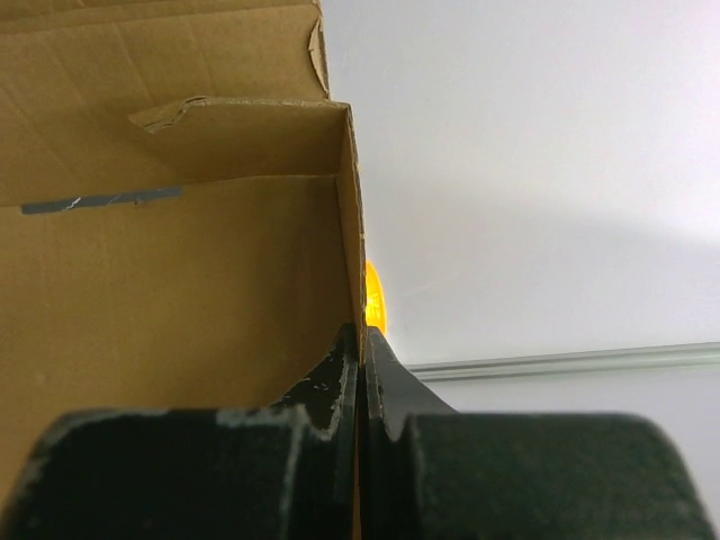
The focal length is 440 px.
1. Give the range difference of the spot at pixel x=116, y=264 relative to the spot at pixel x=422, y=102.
-0.378m
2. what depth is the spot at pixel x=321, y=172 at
0.174m
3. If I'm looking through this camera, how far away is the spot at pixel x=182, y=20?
0.154m
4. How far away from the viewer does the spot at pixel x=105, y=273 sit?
0.177m
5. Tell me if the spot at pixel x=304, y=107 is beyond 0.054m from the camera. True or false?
True
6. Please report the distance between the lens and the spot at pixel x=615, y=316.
0.702m
